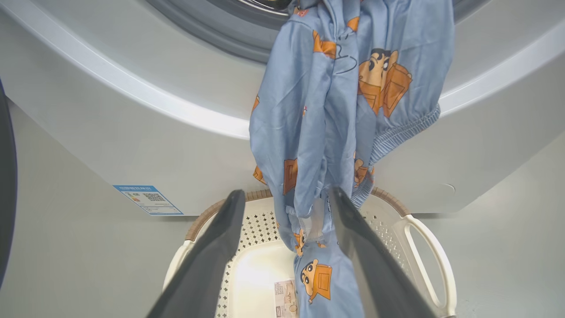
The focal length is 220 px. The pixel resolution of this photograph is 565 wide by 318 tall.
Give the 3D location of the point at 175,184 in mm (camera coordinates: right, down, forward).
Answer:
(-157, 26, 319)

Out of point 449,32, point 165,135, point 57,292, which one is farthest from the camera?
point 57,292

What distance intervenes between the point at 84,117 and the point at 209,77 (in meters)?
0.147

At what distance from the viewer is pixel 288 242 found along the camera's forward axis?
10.98 inches

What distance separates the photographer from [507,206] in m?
0.496

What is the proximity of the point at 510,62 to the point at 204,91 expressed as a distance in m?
0.274

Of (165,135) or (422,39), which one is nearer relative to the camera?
(422,39)

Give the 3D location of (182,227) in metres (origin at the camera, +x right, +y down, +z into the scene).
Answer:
(-0.185, 0.111, 0.397)

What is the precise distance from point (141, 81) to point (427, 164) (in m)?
0.326

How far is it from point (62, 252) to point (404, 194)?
56.4 cm

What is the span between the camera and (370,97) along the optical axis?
0.184m

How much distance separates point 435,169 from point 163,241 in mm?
438

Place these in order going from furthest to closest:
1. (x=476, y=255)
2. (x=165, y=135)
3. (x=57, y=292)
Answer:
(x=476, y=255), (x=57, y=292), (x=165, y=135)

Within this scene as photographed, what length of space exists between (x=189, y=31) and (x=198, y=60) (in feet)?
0.078

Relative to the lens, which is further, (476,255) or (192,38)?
(476,255)

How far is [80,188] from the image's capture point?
15.98 inches

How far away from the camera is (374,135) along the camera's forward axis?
196 mm

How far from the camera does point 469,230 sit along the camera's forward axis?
447 millimetres

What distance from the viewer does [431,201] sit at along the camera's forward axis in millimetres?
342

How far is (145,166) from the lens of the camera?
28.8 cm

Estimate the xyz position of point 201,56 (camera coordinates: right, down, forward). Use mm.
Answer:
(-72, -99, 191)

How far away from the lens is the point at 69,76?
0.607 feet

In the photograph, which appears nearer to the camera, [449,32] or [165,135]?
[449,32]
